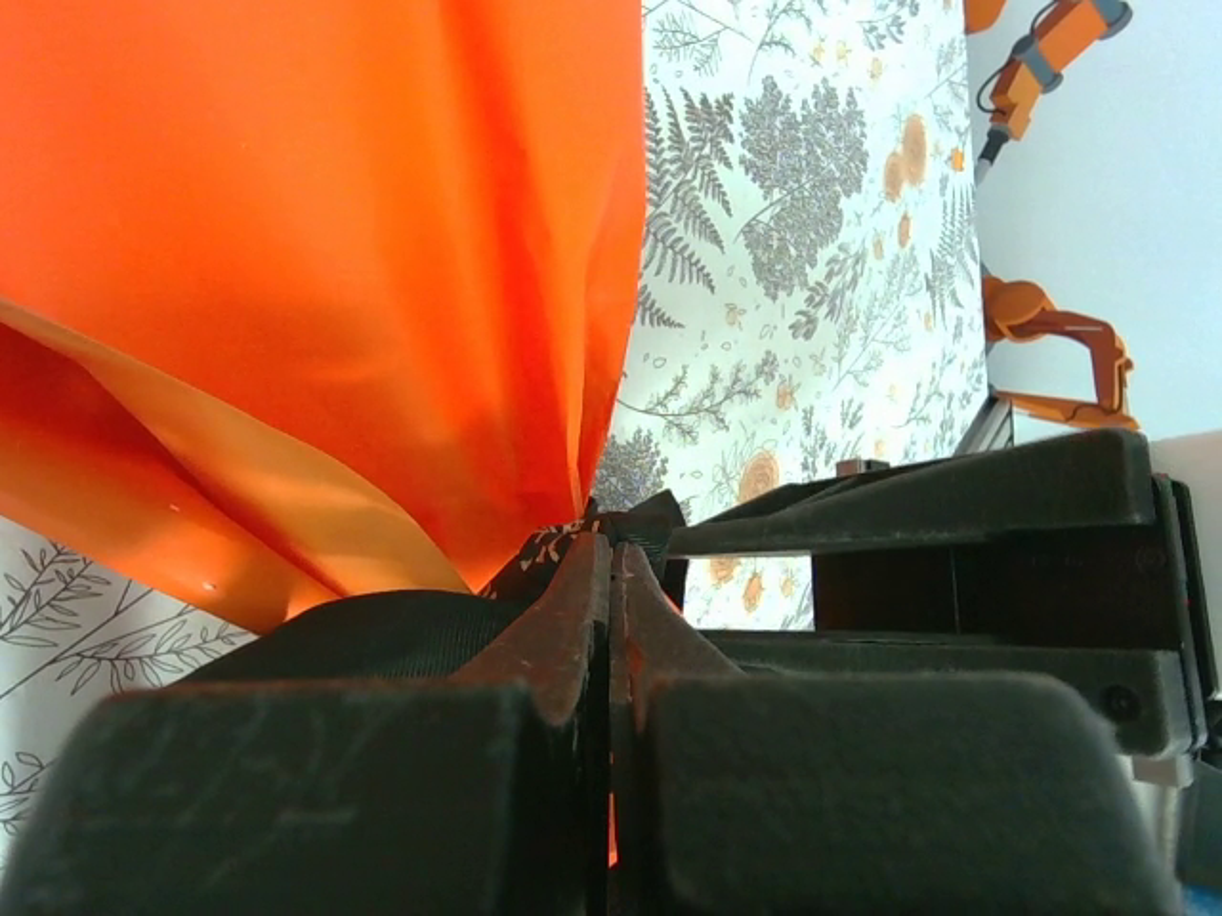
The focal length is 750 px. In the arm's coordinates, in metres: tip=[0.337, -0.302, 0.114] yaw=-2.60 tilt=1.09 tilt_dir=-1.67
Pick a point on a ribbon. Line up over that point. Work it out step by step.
Ribbon: pixel (373, 619)
Going straight down, the gripper lands at: (414, 518)
Error right in the picture ≈ -0.031 m
Error up in the picture ≈ -0.014 m
Picture right, in the arm's axes = (cos(yaw), sin(yaw)) = (cos(-2.60), sin(-2.60)) = (-0.857, -0.516)
Picture up, in the arm's axes = (-sin(yaw), cos(yaw)) = (0.516, -0.857)
Move = error right × picture right + error up × picture up = -0.031 × (-0.857, -0.516) + (-0.014) × (0.516, -0.857) = (0.019, 0.028) m
Goal = tip + move = (0.337, -0.302) + (0.019, 0.028) = (0.356, -0.274) m
Length of the move = √(0.019² + 0.028²) = 0.034 m
Lined up before moving (within 0.02 m)? 0.034 ≥ 0.02, so no
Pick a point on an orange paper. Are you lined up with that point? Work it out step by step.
Orange paper: pixel (325, 249)
Going straight down, the gripper lands at: (414, 518)
Error right in the picture ≈ -0.024 m
Error up in the picture ≈ 0.066 m
Picture right, in the arm's axes = (cos(yaw), sin(yaw)) = (cos(-2.60), sin(-2.60)) = (-0.857, -0.516)
Picture up, in the arm's axes = (-sin(yaw), cos(yaw)) = (0.516, -0.857)
Move = error right × picture right + error up × picture up = -0.024 × (-0.857, -0.516) + 0.066 × (0.516, -0.857) = (0.055, -0.044) m
Goal = tip + move = (0.337, -0.302) + (0.055, -0.044) = (0.392, -0.346) m
Length of the move = √(0.055² + (-0.044)²) = 0.070 m
Lined up (within 0.02 m)? 0.070 ≥ 0.02, so no
